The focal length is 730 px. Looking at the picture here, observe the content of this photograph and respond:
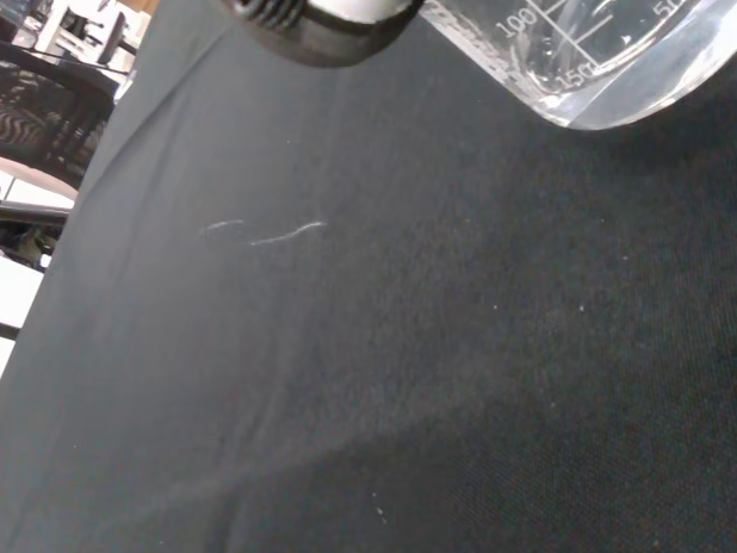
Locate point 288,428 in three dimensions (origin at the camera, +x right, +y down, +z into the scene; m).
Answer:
(-0.024, 0.045, 0.214)

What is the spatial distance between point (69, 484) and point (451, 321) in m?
0.25

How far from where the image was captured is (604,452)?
0.417ft

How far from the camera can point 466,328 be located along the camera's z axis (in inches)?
6.69

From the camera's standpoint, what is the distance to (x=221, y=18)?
1.810 feet

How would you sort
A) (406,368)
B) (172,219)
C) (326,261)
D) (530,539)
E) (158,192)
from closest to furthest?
(530,539), (406,368), (326,261), (172,219), (158,192)

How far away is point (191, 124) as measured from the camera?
48.1 centimetres

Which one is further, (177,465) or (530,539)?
(177,465)

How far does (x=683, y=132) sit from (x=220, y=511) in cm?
16.7

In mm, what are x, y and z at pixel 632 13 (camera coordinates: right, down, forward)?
(49, -49, 136)

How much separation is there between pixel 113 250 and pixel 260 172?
20.8 cm

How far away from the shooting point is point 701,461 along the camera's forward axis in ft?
0.37

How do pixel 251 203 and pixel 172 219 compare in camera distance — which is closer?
pixel 251 203

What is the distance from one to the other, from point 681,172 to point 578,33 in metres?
0.03

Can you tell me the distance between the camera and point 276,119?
0.35 m

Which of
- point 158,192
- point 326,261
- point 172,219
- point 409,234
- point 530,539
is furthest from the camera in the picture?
point 158,192

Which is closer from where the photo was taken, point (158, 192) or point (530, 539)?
point (530, 539)

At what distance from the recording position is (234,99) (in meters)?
0.42

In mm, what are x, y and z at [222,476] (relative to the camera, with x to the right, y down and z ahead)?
(-46, 64, 233)

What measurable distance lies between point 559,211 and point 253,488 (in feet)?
0.40

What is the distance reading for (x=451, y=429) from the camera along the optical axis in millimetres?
159

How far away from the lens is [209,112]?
45.7 cm

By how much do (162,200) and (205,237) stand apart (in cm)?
11.2
